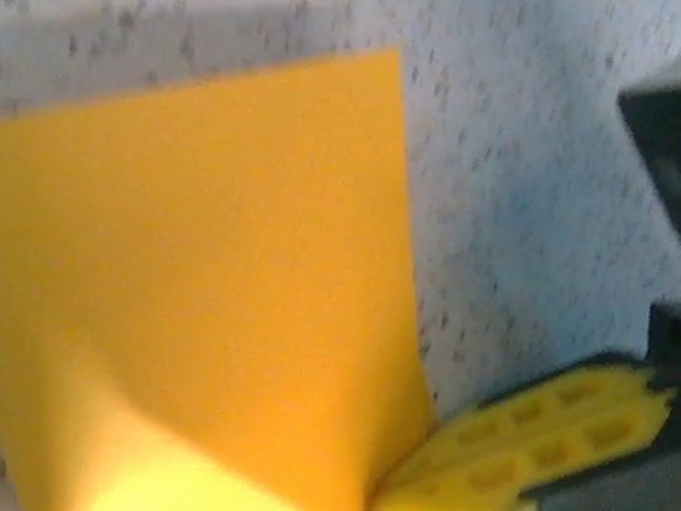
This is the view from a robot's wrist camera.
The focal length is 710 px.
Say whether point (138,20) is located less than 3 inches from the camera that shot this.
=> Nope
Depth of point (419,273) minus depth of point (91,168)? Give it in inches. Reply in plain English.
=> The gap is 2 inches.
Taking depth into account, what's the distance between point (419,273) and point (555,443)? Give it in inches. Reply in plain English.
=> They're about 2 inches apart.
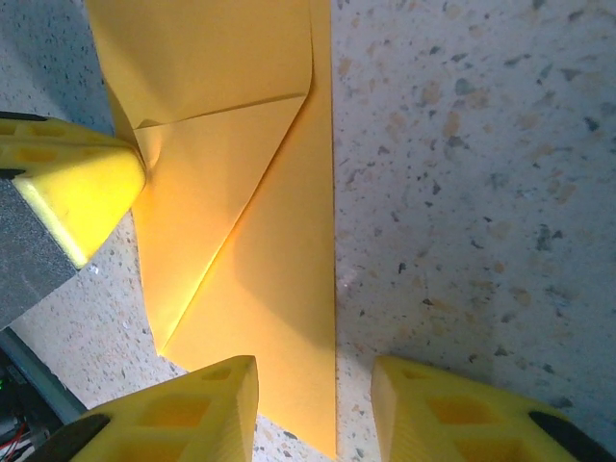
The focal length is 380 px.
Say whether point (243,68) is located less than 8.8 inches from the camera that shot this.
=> Yep
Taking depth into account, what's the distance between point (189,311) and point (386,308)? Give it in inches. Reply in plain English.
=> They're about 3 inches apart.
